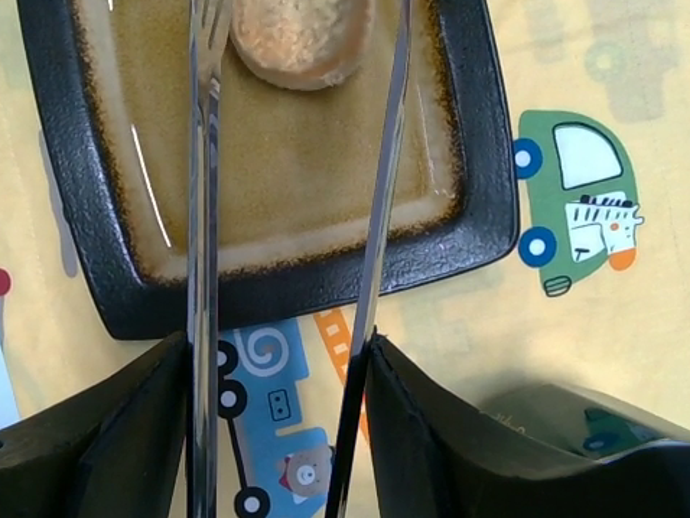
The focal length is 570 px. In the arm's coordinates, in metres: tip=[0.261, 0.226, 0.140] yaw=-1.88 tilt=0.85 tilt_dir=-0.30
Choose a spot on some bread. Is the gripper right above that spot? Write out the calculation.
Bread: pixel (302, 2)
Spot straight below the gripper: (291, 311)
Error right in the picture ≈ 0.004 m
Error up in the picture ≈ 0.136 m
Picture right, in the arm's axes = (cos(yaw), sin(yaw)) = (cos(-1.88), sin(-1.88)) = (-0.304, -0.953)
Picture up, in the arm's axes = (-sin(yaw), cos(yaw)) = (0.953, -0.304)
Move = error right × picture right + error up × picture up = 0.004 × (-0.304, -0.953) + 0.136 × (0.953, -0.304) = (0.128, -0.045) m
New position = tip + move = (0.261, 0.226) + (0.128, -0.045) = (0.389, 0.181) m
Length of the move = √(0.128² + (-0.045)²) = 0.136 m
Lined up (within 0.02 m)? 0.136 ≥ 0.02, so no
